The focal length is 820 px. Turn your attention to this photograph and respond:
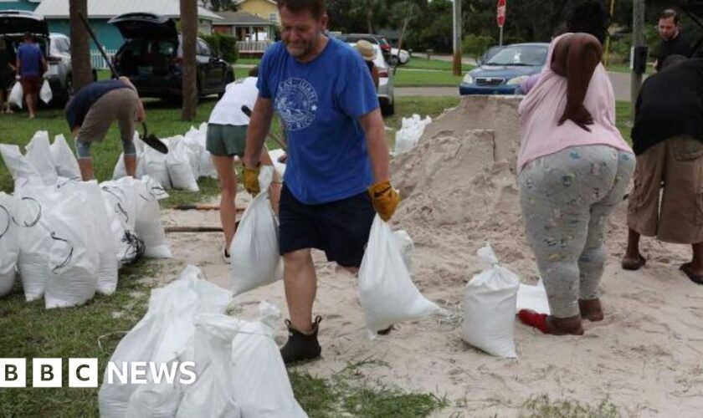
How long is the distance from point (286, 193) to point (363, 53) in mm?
3895

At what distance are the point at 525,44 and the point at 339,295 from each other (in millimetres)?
13024

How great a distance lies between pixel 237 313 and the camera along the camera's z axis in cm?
440

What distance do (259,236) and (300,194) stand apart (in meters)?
0.35

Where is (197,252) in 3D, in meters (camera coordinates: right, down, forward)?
(-1.08, 0.31, 5.78)

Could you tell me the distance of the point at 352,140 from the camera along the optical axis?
11.5 ft

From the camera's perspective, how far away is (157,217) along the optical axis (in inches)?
219

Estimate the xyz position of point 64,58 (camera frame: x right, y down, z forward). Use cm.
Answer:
(-599, -316, 1714)

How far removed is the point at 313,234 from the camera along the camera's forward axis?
362cm

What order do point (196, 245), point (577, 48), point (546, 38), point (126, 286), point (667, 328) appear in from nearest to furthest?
point (577, 48) < point (667, 328) < point (126, 286) < point (196, 245) < point (546, 38)

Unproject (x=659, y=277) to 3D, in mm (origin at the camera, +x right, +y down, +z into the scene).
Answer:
(1892, 425, 5043)

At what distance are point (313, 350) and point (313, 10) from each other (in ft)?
4.92

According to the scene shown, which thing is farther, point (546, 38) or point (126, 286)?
point (546, 38)

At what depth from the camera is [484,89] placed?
15.3 m

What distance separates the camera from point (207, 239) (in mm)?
6168

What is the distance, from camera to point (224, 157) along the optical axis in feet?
17.5

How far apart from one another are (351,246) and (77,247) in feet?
5.65

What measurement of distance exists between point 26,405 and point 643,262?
3.76 metres

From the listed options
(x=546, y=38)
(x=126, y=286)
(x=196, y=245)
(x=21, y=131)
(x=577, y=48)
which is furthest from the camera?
(x=546, y=38)

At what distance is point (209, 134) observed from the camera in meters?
5.27

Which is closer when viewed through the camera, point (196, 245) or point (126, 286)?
point (126, 286)

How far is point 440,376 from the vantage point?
3.56m

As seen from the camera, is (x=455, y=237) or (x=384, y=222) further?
(x=455, y=237)
